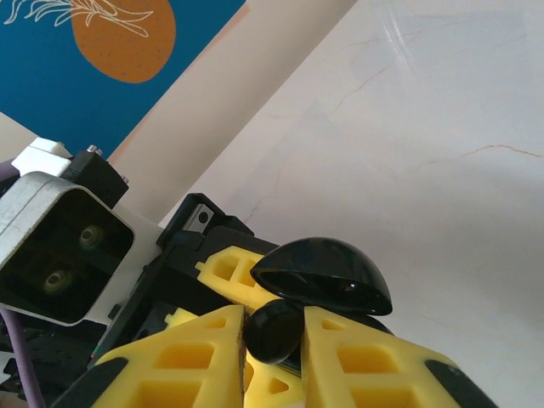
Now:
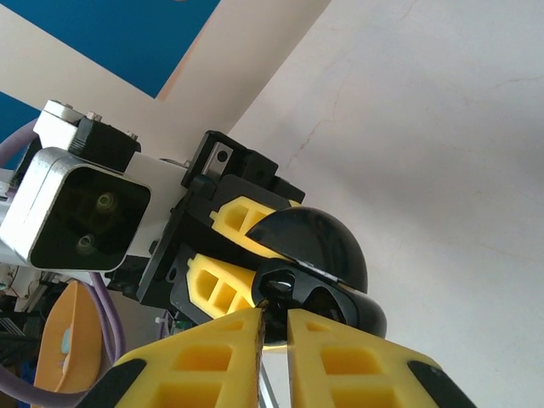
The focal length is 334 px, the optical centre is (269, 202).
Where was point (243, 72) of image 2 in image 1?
[191, 151]
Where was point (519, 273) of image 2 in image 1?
[461, 346]
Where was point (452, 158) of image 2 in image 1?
[387, 231]
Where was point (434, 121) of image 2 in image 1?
[368, 197]
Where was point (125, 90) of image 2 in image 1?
hidden
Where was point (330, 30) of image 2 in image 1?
[273, 117]
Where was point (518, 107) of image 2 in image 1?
[439, 185]
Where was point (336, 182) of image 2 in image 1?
hidden
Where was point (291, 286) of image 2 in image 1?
moved
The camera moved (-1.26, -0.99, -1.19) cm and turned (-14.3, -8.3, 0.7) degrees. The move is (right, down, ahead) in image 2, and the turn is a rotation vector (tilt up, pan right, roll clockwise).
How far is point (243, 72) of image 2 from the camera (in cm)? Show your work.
Same point in image 1: (191, 151)
Lens distortion: small
Corrected for the turn = (191, 151) rotated by (14.3, 8.3, -0.7) degrees = (236, 63)
Parallax in y = 63 − 72 = -9 px, too small to triangulate
Depth ≈ 64.3 cm
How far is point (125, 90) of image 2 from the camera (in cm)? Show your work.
Same point in image 1: hidden, so can't triangulate
Depth ≈ 58.6 cm
